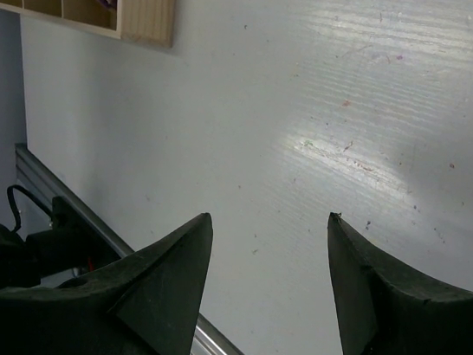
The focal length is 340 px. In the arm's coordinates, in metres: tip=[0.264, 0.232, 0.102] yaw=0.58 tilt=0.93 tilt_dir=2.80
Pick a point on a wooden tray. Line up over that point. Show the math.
Wooden tray: at (144, 16)
Spot straight below the gripper: (364, 189)
Offset right in the image ≈ -0.186 m
Offset up in the image ≈ 0.129 m
Image right, in the arm's axes = (cos(yaw), sin(yaw)) = (cos(0.58), sin(0.58)) = (0.836, 0.548)
Image up, in the arm's axes = (-sin(yaw), cos(yaw)) = (-0.548, 0.836)
Move = offset right × image right + offset up × image up = -0.186 × (0.836, 0.548) + 0.129 × (-0.548, 0.836) = (-0.226, 0.006) m
Target = tip + move = (0.264, 0.232) + (-0.226, 0.006) = (0.038, 0.238) m
Length of the move = √((-0.226)² + 0.006²) = 0.226 m
Lined up before the move (within 0.02 m)? 0.226 ≥ 0.02, so no
